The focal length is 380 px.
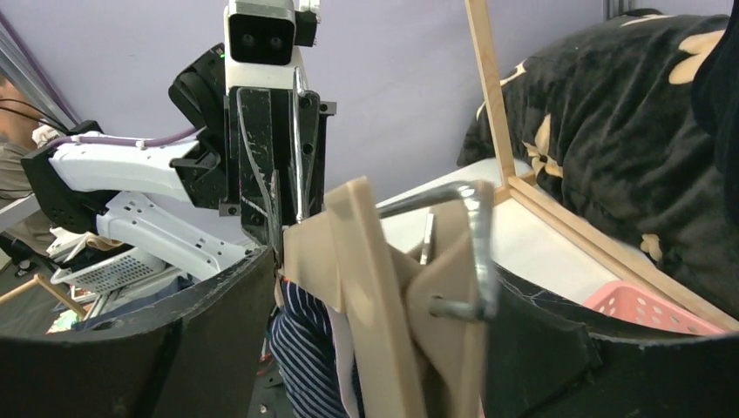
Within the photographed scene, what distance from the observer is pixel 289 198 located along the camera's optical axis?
0.238 m

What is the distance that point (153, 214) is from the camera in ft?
1.684

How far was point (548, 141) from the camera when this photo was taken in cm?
57.6

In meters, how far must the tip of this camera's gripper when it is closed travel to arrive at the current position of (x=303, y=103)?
0.147

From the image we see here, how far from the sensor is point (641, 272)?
16.95 inches

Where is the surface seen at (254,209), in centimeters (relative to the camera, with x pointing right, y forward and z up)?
(-7.9, 26.6, 0.1)

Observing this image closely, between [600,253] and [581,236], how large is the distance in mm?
35

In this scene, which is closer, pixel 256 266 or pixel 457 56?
pixel 256 266

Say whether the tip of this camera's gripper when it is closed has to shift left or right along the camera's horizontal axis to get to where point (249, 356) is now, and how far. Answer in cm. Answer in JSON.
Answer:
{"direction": "left", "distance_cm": 3.4}

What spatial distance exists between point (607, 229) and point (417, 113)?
0.416 meters

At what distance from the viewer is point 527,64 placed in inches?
25.05

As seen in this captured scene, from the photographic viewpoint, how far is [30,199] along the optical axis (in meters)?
0.687

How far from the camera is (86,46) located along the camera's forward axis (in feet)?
2.065

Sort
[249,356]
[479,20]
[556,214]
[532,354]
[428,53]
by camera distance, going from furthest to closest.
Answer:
[428,53] → [556,214] → [479,20] → [249,356] → [532,354]

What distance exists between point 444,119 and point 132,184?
588 mm

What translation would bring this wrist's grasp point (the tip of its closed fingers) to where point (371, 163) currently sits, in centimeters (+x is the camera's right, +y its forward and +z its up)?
(1.1, 67.5, 12.0)

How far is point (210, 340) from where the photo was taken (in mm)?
87

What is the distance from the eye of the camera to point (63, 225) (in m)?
0.488

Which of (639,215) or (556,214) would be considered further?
(556,214)

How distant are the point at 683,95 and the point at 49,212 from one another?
0.764 m

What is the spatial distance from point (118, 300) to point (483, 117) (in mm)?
921

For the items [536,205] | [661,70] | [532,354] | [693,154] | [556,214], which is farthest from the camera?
[536,205]

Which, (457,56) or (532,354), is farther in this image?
(457,56)

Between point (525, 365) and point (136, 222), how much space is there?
21.31 inches

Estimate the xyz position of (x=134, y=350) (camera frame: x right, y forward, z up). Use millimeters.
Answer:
(-37, 59, -22)

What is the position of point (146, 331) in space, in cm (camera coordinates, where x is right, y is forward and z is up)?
(-3.9, 6.7, -2.2)

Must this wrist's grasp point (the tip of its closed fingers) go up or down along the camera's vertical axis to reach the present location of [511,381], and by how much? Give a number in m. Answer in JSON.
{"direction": "down", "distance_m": 0.024}
